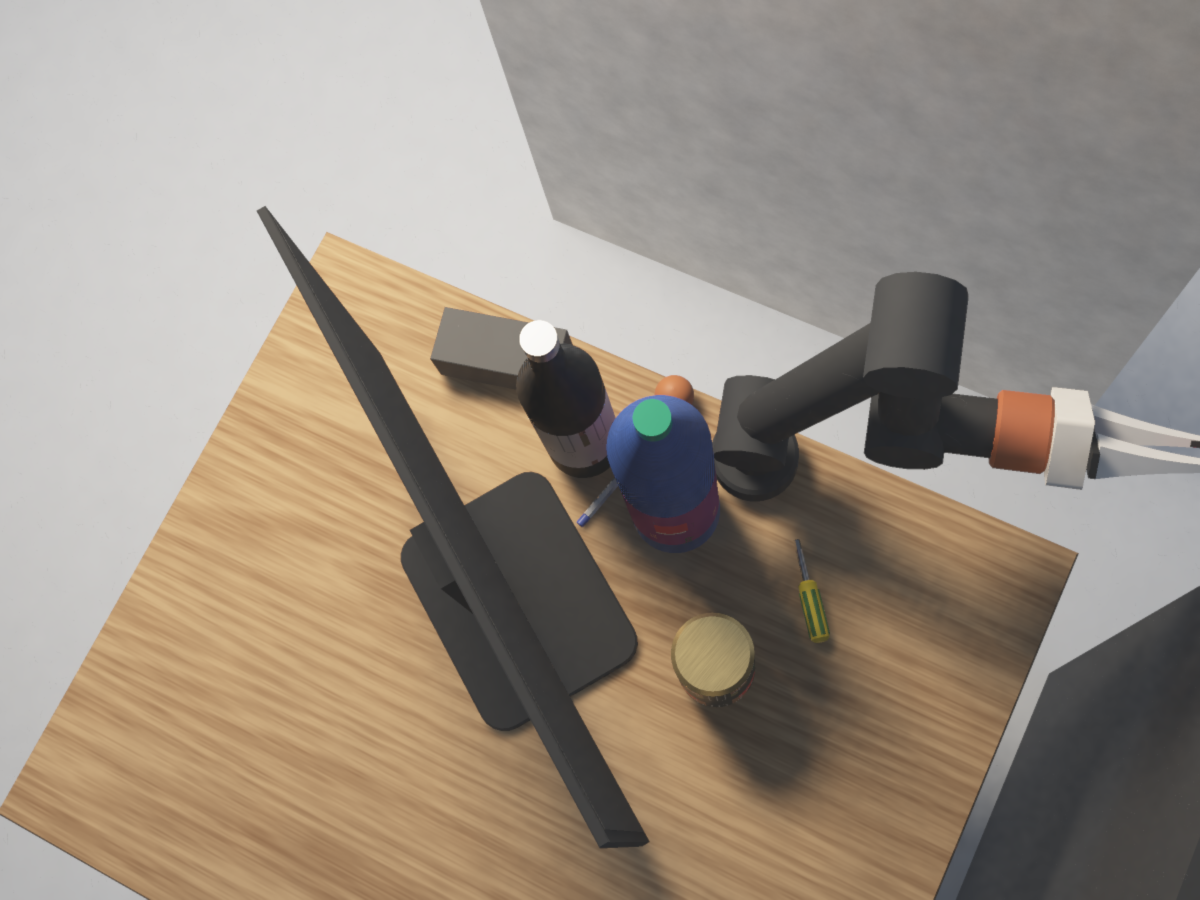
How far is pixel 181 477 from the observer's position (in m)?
2.156

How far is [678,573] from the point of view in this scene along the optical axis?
134.4cm

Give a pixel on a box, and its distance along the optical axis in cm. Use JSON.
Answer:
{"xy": [481, 347], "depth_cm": 137.8}

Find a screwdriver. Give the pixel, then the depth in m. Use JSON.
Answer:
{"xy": [811, 602], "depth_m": 1.303}

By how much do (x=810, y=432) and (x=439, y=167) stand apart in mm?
753

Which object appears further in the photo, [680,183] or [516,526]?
[680,183]

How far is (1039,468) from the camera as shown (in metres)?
1.116

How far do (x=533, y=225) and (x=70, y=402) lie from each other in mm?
800

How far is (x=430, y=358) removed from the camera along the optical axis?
1.381 metres

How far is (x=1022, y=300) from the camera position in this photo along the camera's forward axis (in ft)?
5.573

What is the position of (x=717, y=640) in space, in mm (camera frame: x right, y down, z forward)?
(104, 169, 1212)

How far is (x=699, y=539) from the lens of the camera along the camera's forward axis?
132.2 centimetres

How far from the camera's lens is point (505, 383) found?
55.21 inches

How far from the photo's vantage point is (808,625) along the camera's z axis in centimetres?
130.3

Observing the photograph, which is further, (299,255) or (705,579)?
(705,579)

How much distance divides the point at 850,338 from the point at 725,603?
0.390 meters

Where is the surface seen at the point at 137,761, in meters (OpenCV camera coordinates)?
(-0.457, 0.308, 1.354)

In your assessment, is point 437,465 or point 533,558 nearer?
point 437,465

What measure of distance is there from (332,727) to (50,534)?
1.021m
